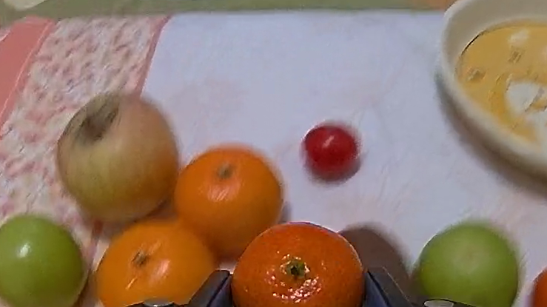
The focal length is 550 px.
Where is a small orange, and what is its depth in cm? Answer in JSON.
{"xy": [300, 277], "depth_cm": 13.8}
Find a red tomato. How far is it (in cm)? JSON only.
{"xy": [332, 146], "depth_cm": 32.4}
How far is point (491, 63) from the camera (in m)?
0.390
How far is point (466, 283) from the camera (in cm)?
24.1
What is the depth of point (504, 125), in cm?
34.9
